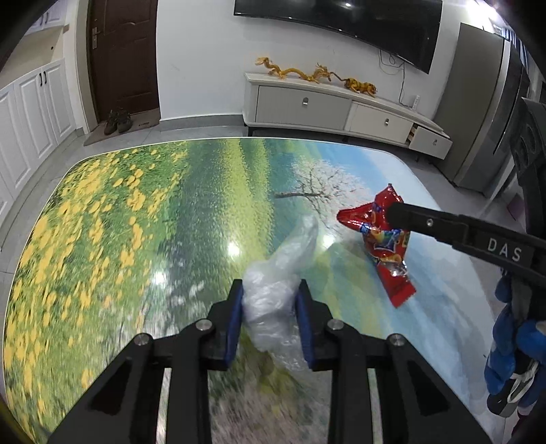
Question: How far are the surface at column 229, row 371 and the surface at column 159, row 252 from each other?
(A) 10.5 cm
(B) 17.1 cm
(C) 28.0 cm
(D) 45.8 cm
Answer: (A)

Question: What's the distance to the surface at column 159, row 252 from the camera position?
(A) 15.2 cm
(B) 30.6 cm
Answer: (A)

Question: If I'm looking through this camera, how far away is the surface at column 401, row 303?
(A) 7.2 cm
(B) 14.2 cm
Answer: (B)

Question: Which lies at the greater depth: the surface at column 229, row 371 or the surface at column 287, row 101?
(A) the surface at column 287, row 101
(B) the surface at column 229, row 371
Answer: (A)

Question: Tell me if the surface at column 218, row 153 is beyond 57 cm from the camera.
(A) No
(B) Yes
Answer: (A)

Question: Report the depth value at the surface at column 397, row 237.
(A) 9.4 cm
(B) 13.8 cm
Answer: (B)

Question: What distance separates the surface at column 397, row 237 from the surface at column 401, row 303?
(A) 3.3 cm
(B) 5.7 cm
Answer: (B)

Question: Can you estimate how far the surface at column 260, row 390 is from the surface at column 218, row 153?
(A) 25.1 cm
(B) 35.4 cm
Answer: (A)

